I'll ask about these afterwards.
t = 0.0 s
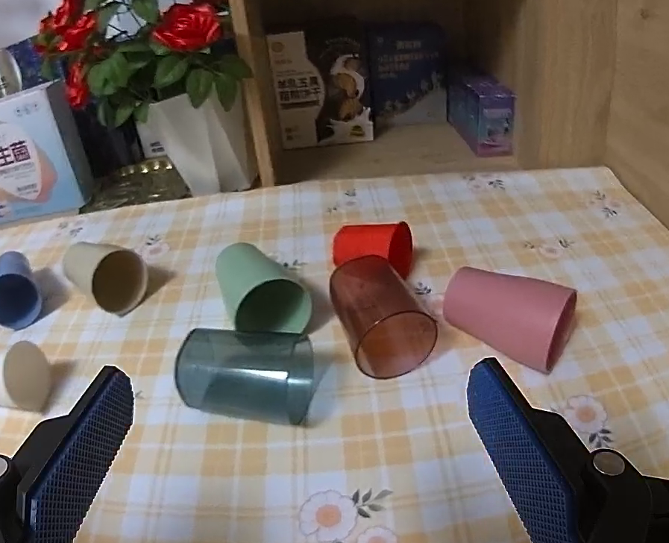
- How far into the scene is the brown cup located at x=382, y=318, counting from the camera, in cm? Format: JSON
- {"answer_cm": 33.4}
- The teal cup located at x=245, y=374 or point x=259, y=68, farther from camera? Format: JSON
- {"answer": "point x=259, y=68"}
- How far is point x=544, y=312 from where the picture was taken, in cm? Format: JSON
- {"answer_cm": 32.3}
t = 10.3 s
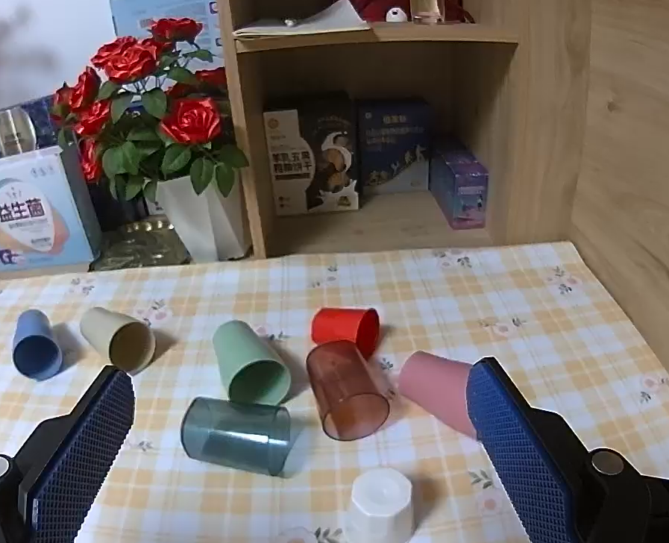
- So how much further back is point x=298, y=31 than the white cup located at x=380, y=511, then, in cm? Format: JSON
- {"answer_cm": 22.3}
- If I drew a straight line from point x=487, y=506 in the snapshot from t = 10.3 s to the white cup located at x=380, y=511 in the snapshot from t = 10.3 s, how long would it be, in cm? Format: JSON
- {"answer_cm": 12.9}
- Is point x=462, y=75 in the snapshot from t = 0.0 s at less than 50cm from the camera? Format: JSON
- {"answer": false}
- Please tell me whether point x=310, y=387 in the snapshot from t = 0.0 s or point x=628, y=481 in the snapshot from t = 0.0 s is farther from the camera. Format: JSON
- {"answer": "point x=310, y=387 in the snapshot from t = 0.0 s"}
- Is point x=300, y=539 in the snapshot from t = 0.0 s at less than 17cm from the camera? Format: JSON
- {"answer": false}
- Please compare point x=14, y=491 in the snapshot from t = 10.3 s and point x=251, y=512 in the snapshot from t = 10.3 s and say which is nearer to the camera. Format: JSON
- {"answer": "point x=14, y=491 in the snapshot from t = 10.3 s"}
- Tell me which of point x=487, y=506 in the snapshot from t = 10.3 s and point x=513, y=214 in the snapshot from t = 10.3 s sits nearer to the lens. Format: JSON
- {"answer": "point x=487, y=506 in the snapshot from t = 10.3 s"}
